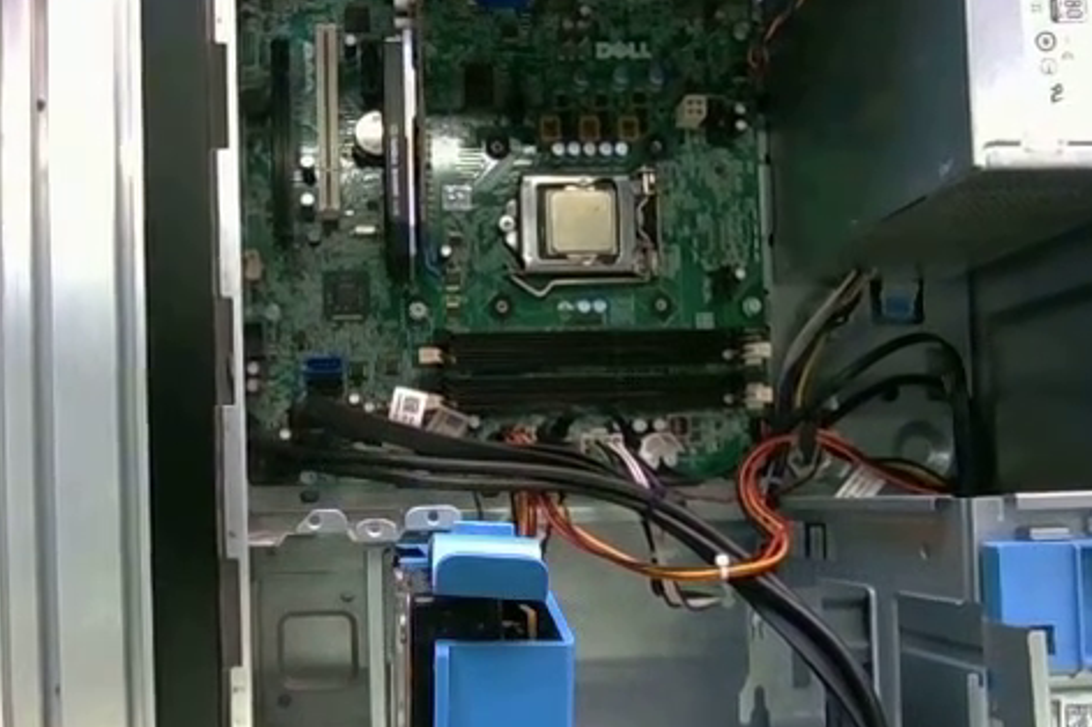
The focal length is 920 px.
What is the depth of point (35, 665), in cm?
42.6
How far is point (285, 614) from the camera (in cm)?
42.8
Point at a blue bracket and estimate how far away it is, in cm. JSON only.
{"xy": [1090, 589], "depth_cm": 27.7}
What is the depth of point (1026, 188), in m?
0.31
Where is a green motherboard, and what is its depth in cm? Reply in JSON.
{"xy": [503, 223], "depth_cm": 41.9}
